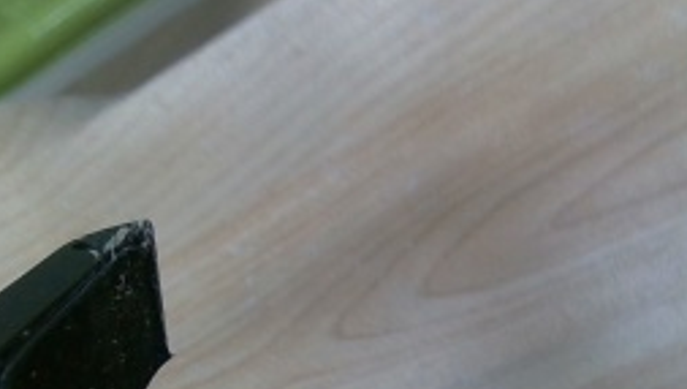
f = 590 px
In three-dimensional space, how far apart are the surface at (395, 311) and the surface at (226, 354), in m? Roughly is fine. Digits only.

0.05

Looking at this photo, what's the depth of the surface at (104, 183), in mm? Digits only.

169

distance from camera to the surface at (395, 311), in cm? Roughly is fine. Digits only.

16

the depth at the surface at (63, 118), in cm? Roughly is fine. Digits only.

17

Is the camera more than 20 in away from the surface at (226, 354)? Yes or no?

no

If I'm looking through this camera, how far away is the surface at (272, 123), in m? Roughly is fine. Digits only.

0.16

